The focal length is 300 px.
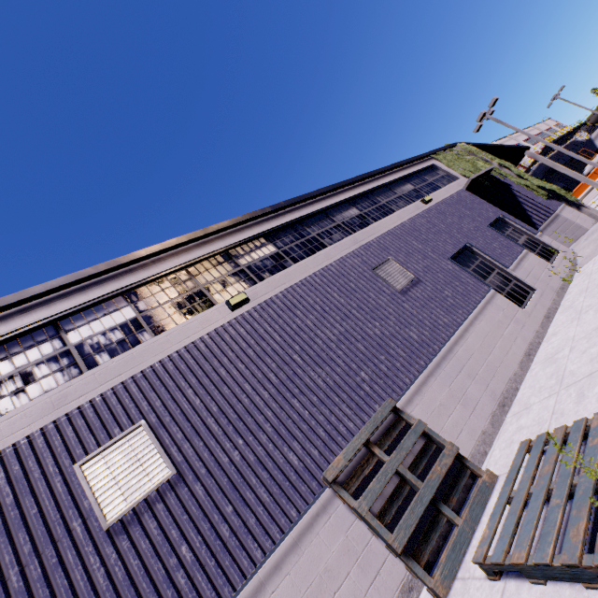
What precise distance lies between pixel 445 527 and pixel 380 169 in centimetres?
1196

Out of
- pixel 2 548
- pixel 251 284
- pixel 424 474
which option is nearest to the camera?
pixel 2 548

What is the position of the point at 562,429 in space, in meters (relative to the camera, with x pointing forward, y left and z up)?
(3.87, -3.40, -1.69)

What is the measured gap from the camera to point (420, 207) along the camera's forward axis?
1132 cm

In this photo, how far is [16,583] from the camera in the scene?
3.45 meters

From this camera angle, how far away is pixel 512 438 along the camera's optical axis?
5.28 metres

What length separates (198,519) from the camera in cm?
414

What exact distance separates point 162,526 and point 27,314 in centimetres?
451

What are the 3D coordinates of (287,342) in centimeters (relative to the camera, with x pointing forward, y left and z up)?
(629, 25, -91)

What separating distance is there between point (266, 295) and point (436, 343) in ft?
13.7

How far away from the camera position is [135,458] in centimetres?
443

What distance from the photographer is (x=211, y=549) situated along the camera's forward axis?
13.0 feet

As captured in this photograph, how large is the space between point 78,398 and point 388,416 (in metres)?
5.30

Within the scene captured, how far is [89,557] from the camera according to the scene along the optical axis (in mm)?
3701

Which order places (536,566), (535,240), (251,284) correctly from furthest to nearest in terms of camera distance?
(535,240) > (251,284) > (536,566)

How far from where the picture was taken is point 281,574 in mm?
3951

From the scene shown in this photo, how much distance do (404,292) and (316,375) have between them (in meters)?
3.65

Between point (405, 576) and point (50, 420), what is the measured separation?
5671 millimetres

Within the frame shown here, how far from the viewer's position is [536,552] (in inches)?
109

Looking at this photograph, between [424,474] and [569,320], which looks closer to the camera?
[424,474]

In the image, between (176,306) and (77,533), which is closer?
(77,533)

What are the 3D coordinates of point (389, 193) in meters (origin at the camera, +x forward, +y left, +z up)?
(11.87, -3.58, 4.17)
